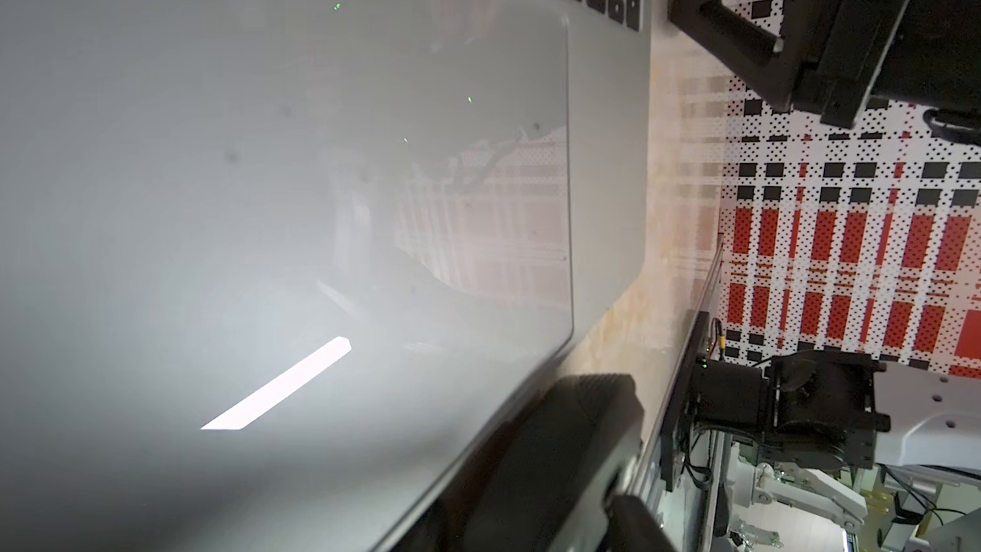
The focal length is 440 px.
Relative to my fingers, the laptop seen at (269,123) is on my left.
